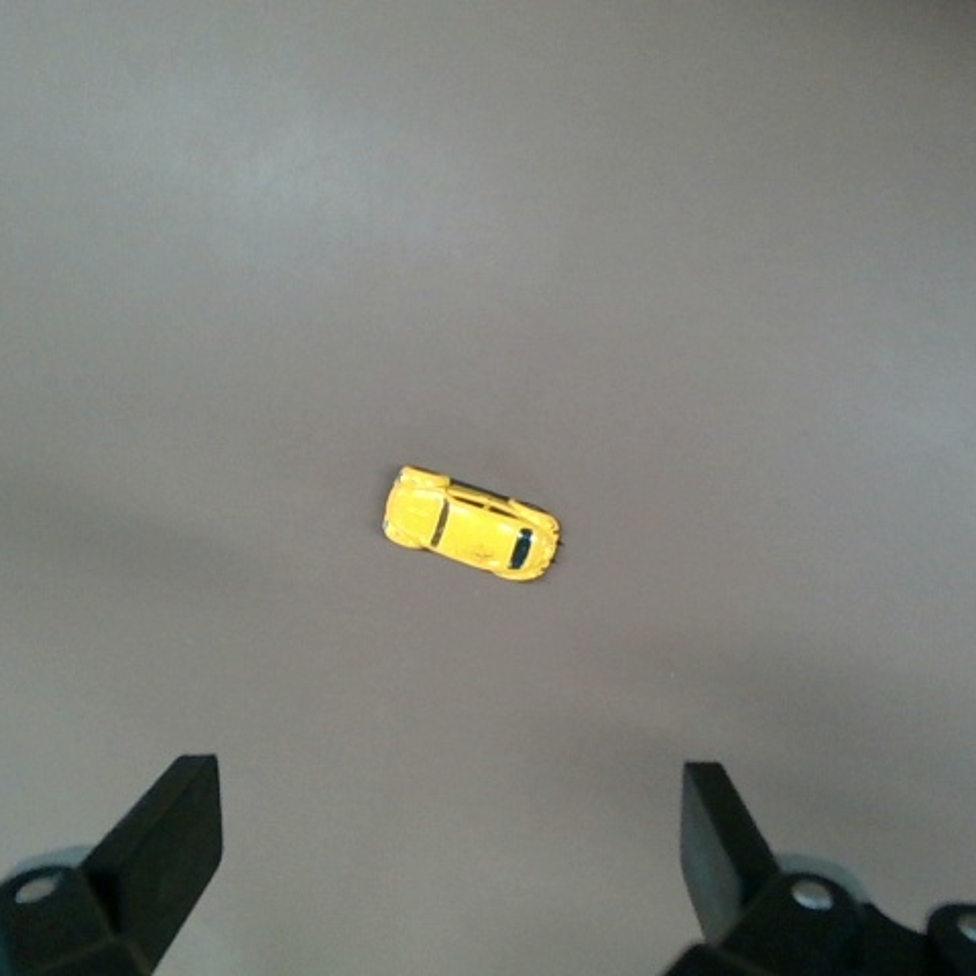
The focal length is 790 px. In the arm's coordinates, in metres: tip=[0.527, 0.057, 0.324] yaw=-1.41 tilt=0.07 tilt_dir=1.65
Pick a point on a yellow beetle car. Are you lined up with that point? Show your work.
Yellow beetle car: at (497, 533)
Spot straight below the gripper: (523, 535)
Offset right in the picture ≈ -0.015 m
Offset up in the picture ≈ 0.001 m
Picture right, in the arm's axes = (cos(yaw), sin(yaw)) = (cos(-1.41), sin(-1.41)) = (0.160, -0.987)
Picture up, in the arm's axes = (-sin(yaw), cos(yaw)) = (0.987, 0.160)
Move = offset right · picture right + offset up · picture up = -0.015 · (0.160, -0.987) + 0.001 · (0.987, 0.160) = (-0.001, 0.015) m
New position = tip + move = (0.527, 0.057) + (-0.001, 0.015) = (0.526, 0.072) m
Distance to move = √((-0.001)² + 0.015²) = 0.015 m
Lined up (within 0.02 m)? 0.015 < 0.02, so yes
